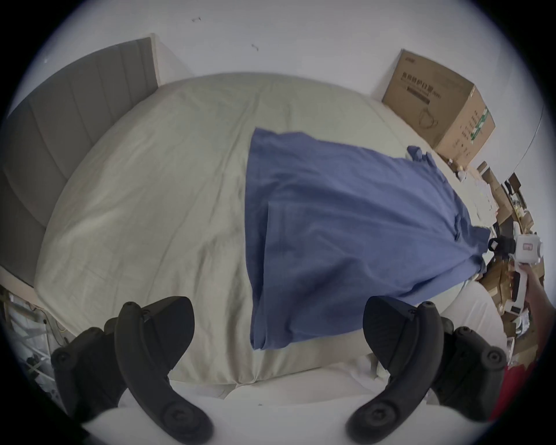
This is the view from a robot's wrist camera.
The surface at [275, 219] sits 0.20 m from the camera.
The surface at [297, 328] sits 0.14 m from the camera.
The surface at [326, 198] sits 0.23 m from the camera.
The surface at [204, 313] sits 0.14 m from the camera.
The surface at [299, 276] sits 0.17 m from the camera.
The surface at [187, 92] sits 0.45 m from the camera.
